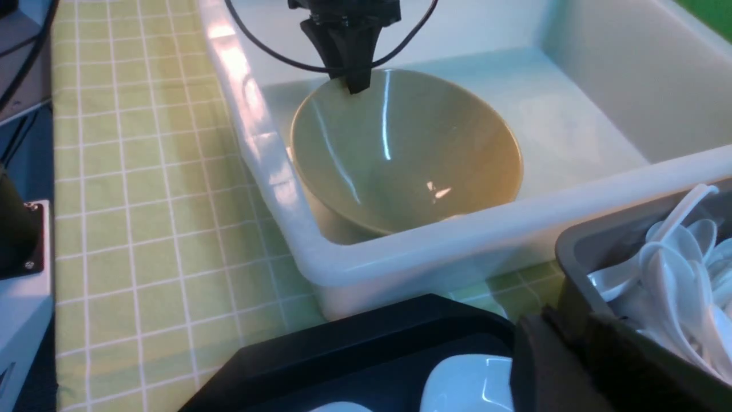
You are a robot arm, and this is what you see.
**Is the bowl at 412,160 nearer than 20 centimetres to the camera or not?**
no

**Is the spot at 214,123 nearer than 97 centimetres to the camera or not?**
yes

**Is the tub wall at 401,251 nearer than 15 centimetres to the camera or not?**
no

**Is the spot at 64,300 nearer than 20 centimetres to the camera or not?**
no

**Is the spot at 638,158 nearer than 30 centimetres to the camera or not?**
no

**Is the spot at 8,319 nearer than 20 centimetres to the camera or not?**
no

